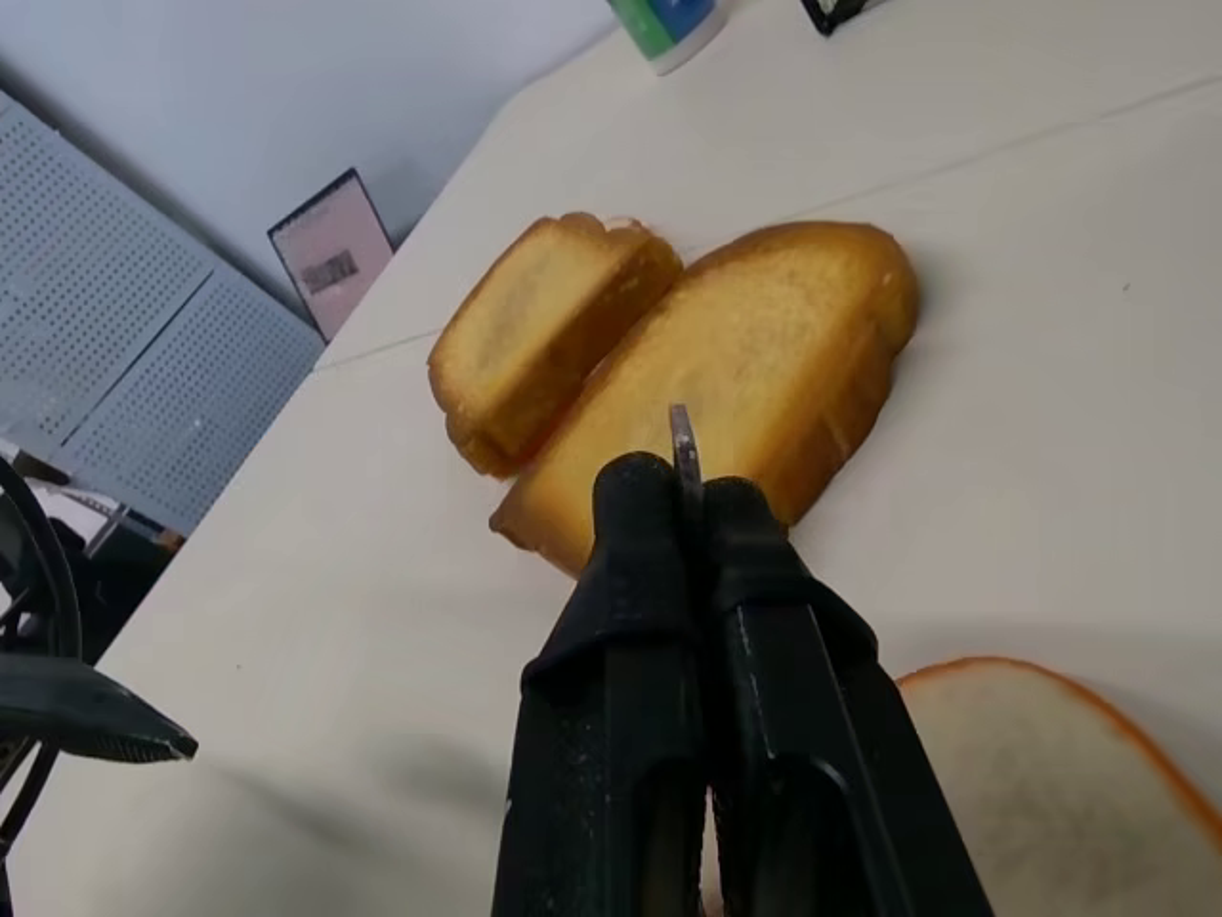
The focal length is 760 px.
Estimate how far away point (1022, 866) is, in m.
0.117
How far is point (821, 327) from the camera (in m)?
0.208
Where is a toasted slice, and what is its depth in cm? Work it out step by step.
Location: (510, 362)
Edges: (449, 432), (626, 222)
Size in the image = sqrt((626 - 449)^2 + (432 - 222)^2) = 275 px
Actual size ≈ 11.1 cm
Distance from the camera = focal length * actual size / size in the image = 760 * 11.1 / 275 = 30.7 cm
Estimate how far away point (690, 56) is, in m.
0.489
